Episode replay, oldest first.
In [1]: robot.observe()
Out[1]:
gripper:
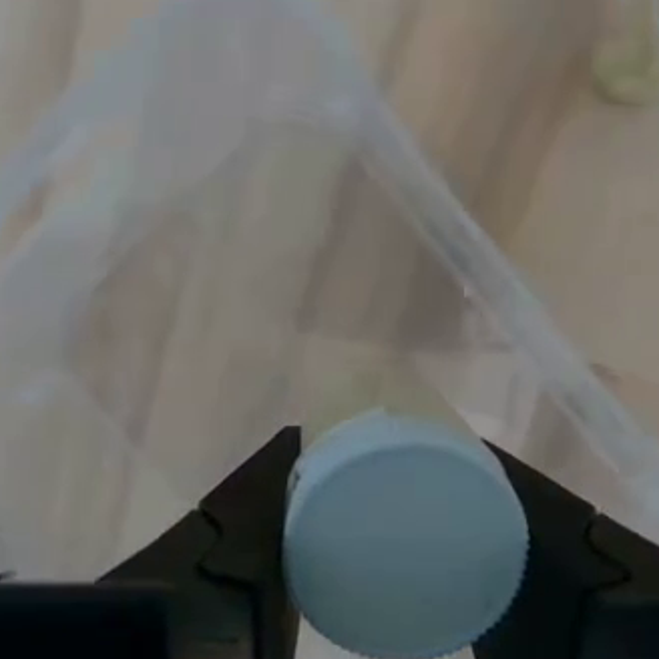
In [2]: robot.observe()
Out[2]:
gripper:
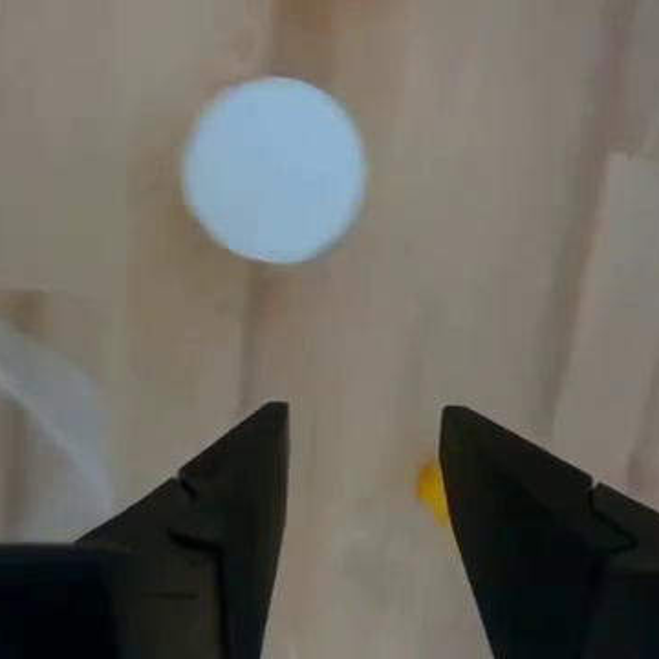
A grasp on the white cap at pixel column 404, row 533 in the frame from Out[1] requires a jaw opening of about 2.6 centimeters.
